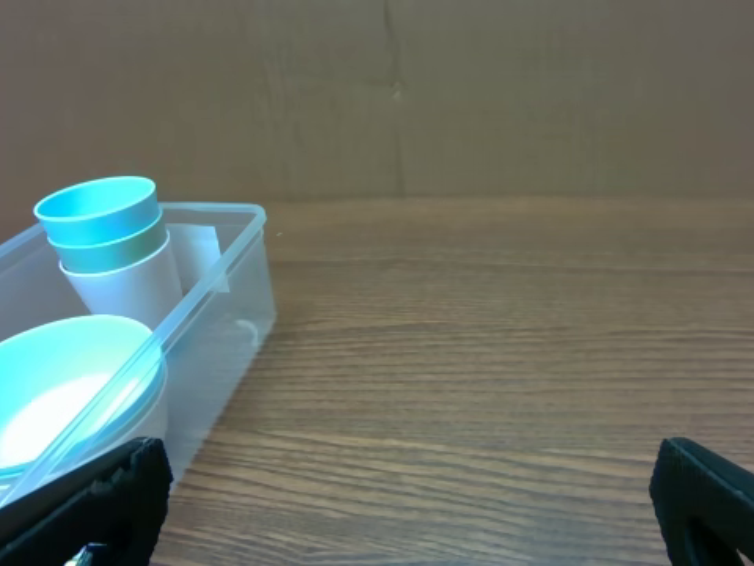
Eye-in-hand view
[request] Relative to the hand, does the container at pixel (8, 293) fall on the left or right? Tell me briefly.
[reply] Hmm, left.
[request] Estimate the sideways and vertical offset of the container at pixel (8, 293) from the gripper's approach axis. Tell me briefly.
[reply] You'd move 11.3in left and 3.5in down.
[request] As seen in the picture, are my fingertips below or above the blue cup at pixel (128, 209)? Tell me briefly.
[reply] In the picture, the fingertips are below the blue cup at pixel (128, 209).
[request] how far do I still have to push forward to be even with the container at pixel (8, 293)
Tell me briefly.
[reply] That'd be 10.0in.
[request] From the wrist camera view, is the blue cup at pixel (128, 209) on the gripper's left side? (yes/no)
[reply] Yes.
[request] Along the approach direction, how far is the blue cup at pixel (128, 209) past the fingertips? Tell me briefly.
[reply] 10.2in ahead.
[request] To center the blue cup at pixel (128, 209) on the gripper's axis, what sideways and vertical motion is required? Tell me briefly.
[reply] You'd move 7.4in left and 1.1in down.
